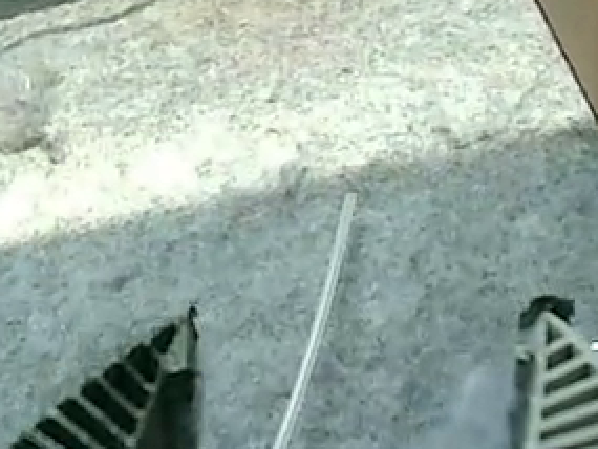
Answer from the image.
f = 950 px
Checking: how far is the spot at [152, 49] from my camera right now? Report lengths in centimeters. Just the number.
31.0
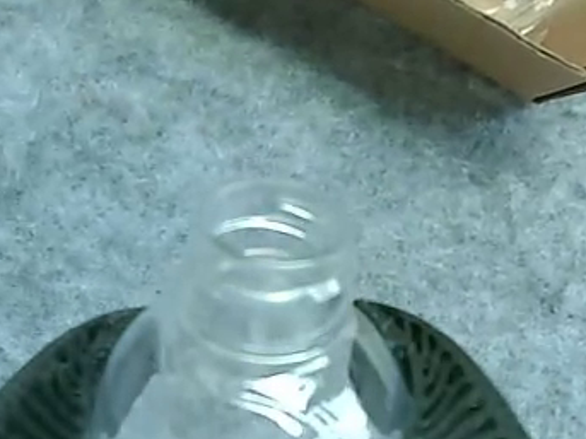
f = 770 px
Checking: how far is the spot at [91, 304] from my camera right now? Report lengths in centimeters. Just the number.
20.4
